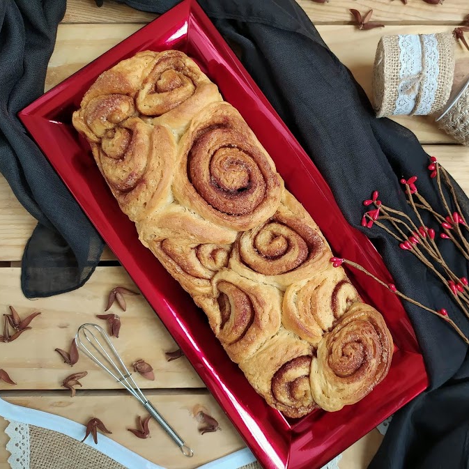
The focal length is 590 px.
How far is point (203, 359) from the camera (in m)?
0.411
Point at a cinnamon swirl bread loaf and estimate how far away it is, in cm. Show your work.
Pixel: (231, 234)
Opposite edges: (114, 67), (354, 401)
Span in the image = sqrt((354 - 114)^2 + (401 - 67)^2) = 411 px
Actual span: about 26.7 cm
Distance = focal length * actual span / span in the image = 590 * 26.7 / 411 = 38.3 cm
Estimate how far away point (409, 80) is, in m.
0.388
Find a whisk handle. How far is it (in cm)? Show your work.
Pixel: (168, 429)
Opposite edges: (144, 402), (191, 456)
Span in the image = sqrt((191 - 144)^2 + (456 - 402)^2) = 72 px
Actual span: about 5.3 cm
Distance = focal length * actual span / span in the image = 590 * 5.3 / 72 = 43.4 cm
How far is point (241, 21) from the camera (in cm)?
41.5
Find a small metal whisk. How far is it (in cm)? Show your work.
Pixel: (120, 373)
Opposite edges: (79, 326), (191, 456)
Span in the image = sqrt((191 - 79)^2 + (456 - 326)^2) = 172 px
Actual span: about 12.9 cm
Distance = focal length * actual span / span in the image = 590 * 12.9 / 172 = 44.2 cm
